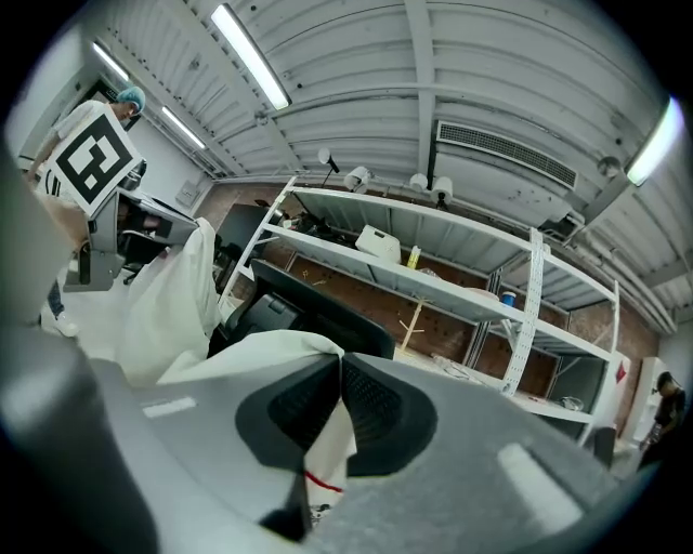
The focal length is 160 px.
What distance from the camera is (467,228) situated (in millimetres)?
847

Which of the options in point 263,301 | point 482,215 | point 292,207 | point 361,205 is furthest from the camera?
point 292,207

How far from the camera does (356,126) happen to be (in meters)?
1.426

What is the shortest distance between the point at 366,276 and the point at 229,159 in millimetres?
3982

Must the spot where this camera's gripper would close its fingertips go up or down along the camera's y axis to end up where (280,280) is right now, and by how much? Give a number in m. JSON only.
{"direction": "up", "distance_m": 0.044}

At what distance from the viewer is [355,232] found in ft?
5.503

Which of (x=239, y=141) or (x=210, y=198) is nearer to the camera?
(x=239, y=141)

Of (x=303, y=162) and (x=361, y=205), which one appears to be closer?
(x=361, y=205)

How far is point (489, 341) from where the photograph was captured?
103.9 cm

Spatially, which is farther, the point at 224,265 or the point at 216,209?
the point at 216,209

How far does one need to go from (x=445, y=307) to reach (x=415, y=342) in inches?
15.40

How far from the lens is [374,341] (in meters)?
0.192

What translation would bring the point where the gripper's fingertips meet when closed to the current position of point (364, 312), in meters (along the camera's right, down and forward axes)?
(0.200, 0.298, 1.352)

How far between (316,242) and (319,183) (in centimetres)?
155.9

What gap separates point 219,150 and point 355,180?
3.493 m

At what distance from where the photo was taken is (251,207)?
179.8 centimetres

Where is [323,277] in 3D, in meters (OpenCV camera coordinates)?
(-0.209, 0.040, 1.692)

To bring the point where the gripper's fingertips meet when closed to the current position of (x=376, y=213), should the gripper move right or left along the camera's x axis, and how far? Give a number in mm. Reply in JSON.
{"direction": "right", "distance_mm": 260}

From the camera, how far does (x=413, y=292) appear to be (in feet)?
3.774

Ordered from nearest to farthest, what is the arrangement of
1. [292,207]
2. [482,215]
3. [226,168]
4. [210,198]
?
[482,215]
[292,207]
[226,168]
[210,198]

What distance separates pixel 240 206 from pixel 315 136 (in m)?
1.357

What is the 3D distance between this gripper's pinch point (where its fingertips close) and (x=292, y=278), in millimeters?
116

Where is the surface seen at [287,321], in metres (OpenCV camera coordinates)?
(-0.064, 0.055, 0.177)

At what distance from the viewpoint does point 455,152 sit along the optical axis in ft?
3.343

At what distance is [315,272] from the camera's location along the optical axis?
1.740 m

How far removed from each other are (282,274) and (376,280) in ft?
4.099

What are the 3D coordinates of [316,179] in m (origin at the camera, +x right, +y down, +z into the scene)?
(-0.371, -1.330, 2.092)
